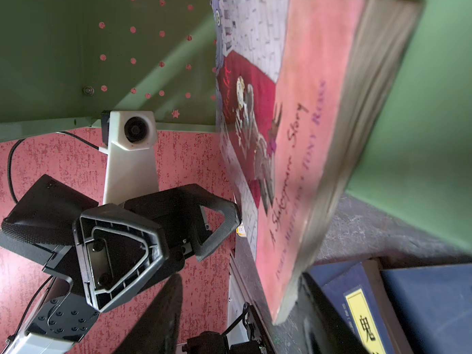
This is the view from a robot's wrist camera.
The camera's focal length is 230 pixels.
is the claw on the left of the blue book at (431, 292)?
Yes.
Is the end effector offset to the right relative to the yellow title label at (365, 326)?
No.
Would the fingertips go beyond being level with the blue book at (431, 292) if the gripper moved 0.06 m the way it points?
Yes.
